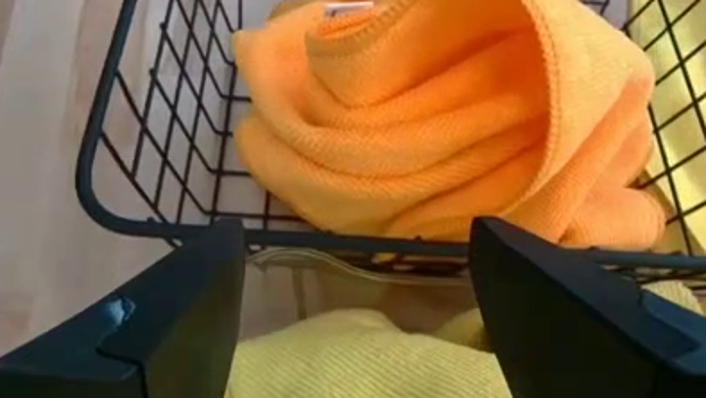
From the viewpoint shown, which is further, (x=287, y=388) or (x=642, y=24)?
(x=642, y=24)

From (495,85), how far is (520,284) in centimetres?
13.3

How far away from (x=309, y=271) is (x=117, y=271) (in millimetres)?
98

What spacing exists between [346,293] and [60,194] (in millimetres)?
163

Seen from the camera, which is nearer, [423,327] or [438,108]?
[438,108]

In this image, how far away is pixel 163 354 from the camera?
0.064 metres

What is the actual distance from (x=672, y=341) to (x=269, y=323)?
0.802ft

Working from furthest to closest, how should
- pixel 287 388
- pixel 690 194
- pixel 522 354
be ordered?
pixel 690 194 > pixel 287 388 > pixel 522 354

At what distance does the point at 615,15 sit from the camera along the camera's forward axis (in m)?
0.404

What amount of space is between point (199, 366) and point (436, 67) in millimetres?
164

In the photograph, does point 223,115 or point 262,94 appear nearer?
point 262,94

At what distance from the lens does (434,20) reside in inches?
8.01

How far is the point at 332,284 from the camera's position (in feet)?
1.000

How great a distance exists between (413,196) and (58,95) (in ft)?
0.778

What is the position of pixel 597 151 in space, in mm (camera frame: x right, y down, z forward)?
(87, -17, 214)

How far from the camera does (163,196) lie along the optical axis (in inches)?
12.42

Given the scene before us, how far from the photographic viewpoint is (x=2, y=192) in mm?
306

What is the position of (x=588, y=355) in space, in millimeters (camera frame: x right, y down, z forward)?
(29, 19, 75)

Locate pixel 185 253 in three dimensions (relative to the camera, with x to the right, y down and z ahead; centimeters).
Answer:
(-2.5, 0.8, 8.7)

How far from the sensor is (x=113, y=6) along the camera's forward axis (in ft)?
1.206

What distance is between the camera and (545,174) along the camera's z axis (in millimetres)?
199

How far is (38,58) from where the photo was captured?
34.5 centimetres

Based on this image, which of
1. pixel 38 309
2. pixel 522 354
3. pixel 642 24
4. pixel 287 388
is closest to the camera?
pixel 522 354
